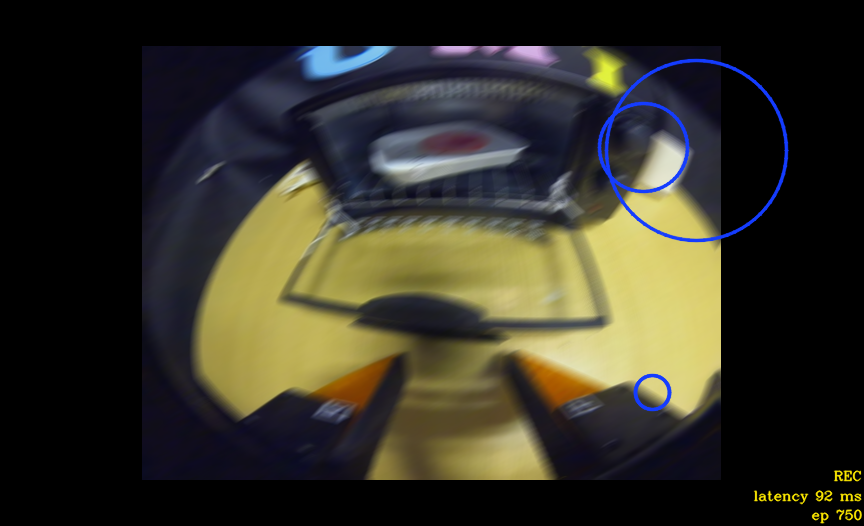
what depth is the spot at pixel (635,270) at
6.5 in

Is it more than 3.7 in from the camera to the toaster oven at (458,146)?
yes

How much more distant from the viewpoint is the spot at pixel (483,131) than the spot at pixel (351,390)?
5.3 in

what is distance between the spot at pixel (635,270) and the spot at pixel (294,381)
16.1 in

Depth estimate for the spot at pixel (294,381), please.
6.2 in

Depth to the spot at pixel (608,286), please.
6.5 in

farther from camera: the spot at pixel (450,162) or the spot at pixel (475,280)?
the spot at pixel (475,280)

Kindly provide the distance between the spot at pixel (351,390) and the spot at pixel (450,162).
8.1 in

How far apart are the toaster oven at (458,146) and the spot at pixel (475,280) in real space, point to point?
6.8 in

